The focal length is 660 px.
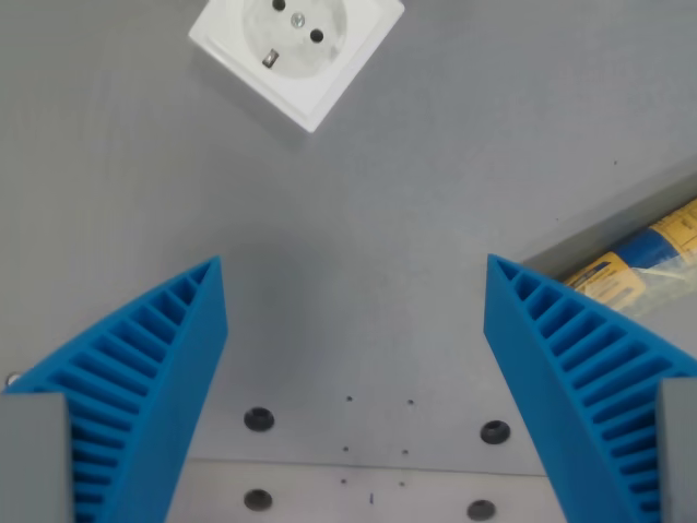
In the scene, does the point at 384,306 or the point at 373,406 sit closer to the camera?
the point at 384,306

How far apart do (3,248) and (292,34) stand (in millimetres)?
190

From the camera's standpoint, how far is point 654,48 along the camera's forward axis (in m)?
0.305

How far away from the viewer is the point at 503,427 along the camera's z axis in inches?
15.43

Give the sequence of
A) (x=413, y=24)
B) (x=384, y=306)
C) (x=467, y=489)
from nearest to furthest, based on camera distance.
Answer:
(x=413, y=24) → (x=384, y=306) → (x=467, y=489)

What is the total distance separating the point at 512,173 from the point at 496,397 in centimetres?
13.5

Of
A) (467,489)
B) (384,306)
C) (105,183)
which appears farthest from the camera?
(467,489)

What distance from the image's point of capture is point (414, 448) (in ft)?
1.306

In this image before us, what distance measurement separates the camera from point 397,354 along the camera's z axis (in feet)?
1.218

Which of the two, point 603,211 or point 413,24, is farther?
point 603,211

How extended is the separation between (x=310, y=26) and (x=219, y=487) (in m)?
0.281

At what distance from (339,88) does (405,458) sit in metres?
0.235

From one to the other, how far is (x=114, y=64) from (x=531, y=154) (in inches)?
7.92

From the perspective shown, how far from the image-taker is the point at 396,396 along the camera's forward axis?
383 mm

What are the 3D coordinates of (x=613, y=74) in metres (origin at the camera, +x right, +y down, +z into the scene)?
(0.123, -0.087, 0.310)

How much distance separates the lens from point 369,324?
363 mm

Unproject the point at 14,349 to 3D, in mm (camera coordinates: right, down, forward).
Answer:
(-184, 49, 368)

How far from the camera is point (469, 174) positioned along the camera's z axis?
32.9 centimetres

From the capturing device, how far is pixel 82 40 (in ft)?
0.991

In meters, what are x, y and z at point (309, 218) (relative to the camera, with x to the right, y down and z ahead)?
(-0.020, -0.022, 0.338)

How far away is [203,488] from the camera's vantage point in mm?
410

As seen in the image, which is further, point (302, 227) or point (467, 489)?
point (467, 489)

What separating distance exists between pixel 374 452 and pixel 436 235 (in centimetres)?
14.5
